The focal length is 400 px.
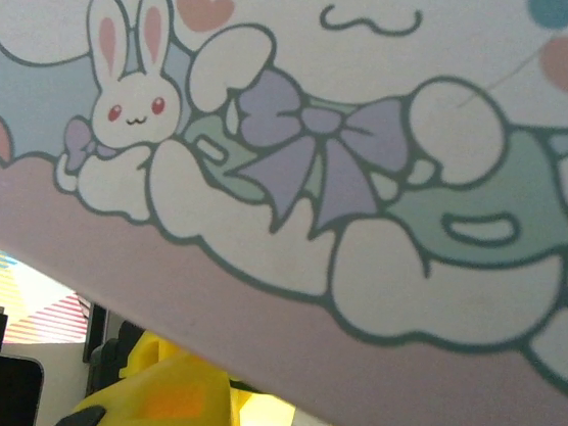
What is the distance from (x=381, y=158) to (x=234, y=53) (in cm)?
2.8

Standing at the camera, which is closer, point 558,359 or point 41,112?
point 558,359

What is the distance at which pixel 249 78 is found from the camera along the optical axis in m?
0.062

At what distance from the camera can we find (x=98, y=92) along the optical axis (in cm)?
7.0

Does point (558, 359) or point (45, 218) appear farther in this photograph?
point (45, 218)

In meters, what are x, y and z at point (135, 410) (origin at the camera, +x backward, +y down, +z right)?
(-0.062, 0.031, -0.023)

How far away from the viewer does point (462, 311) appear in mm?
50

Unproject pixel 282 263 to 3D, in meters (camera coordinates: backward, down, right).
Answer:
(-0.059, 0.007, 0.000)

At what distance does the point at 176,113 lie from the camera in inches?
2.57

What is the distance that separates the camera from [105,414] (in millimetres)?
62

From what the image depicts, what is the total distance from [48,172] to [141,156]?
0.058 feet

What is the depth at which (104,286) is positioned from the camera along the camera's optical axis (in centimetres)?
6.6

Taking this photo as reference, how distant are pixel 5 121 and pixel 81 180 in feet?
0.066

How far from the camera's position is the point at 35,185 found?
0.226ft

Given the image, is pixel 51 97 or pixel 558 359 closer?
pixel 558 359

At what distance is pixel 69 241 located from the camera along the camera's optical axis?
67 mm

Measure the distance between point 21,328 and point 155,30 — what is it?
714mm

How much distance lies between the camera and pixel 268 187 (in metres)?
0.060

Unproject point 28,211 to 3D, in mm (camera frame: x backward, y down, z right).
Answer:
(-69, 0, -45)

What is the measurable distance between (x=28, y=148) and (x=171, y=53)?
31mm
